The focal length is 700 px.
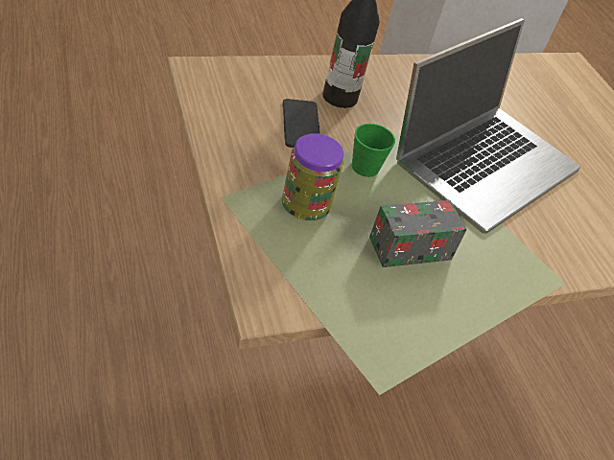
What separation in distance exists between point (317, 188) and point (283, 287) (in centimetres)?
17.4

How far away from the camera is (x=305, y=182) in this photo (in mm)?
1134

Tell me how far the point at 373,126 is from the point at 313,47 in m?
1.569

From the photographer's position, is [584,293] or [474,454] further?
[474,454]

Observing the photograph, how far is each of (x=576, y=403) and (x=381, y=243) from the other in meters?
0.989

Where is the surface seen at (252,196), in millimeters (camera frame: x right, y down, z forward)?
(-95, -58, 1219)

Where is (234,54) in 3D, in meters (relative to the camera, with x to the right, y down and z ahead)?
(-0.275, -0.668, 2.642)

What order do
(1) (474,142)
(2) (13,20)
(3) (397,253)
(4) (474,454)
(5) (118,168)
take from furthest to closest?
1. (2) (13,20)
2. (5) (118,168)
3. (4) (474,454)
4. (1) (474,142)
5. (3) (397,253)

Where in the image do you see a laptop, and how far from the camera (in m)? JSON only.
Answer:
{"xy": [476, 133], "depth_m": 1.441}

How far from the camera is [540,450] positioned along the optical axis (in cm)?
171.3

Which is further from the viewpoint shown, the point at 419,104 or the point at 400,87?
the point at 400,87

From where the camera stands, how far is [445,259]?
3.907ft

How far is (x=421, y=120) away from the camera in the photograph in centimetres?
131.7

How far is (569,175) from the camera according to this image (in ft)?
4.606

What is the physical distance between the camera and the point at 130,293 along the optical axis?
71.51 inches

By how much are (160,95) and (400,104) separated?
1.165 m

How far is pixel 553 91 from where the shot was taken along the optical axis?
1.632m

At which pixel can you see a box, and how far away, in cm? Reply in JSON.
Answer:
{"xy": [416, 233], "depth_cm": 111.4}

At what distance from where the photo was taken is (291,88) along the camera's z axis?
1.457 metres
